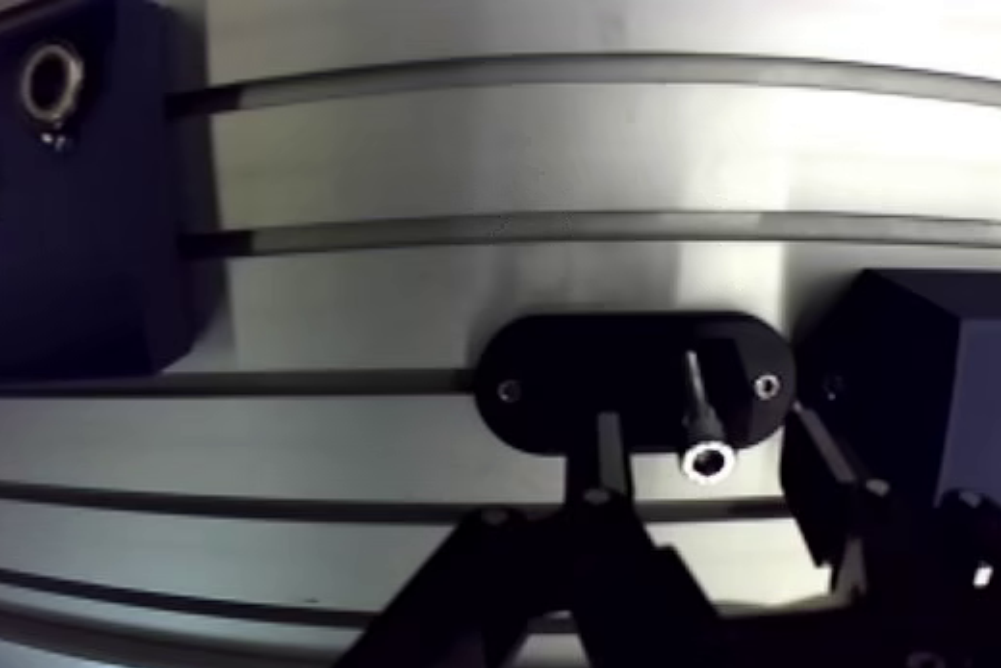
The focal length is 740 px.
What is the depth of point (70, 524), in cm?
26.4
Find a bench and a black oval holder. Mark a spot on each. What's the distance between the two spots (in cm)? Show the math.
Bench: pixel (536, 154), depth ≈ 22.1 cm
Black oval holder: pixel (536, 376), depth ≈ 22.9 cm
Gap across the image ≈ 6.8 cm
Depth gap = 22.9 - 22.1 = 0.8 cm
Distance = √(gap across the image² + depth gap²) = √(6.8² + 0.8²) = 6.8 cm
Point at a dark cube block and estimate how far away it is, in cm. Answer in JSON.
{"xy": [988, 395], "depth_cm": 16.9}
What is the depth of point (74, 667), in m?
0.273
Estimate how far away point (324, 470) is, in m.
0.254
